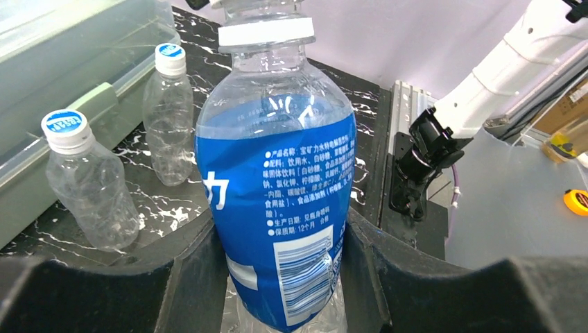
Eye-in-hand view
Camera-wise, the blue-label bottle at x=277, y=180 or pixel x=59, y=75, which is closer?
The blue-label bottle at x=277, y=180
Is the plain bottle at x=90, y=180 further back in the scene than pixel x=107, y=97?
No
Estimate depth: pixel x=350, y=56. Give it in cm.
74.1 cm
